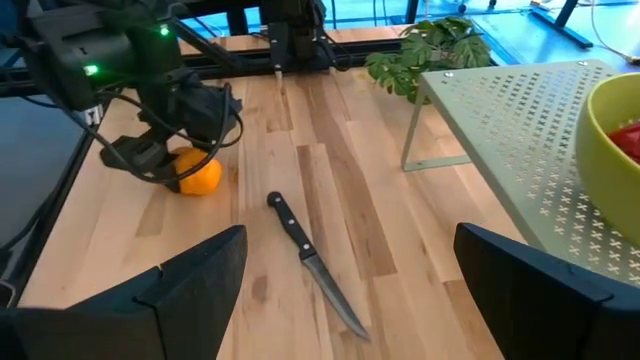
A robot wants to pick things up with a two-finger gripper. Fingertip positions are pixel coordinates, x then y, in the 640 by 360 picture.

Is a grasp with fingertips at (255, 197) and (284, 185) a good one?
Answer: No

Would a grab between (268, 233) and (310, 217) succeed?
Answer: Yes

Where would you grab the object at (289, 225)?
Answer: [[279, 238], [307, 224]]

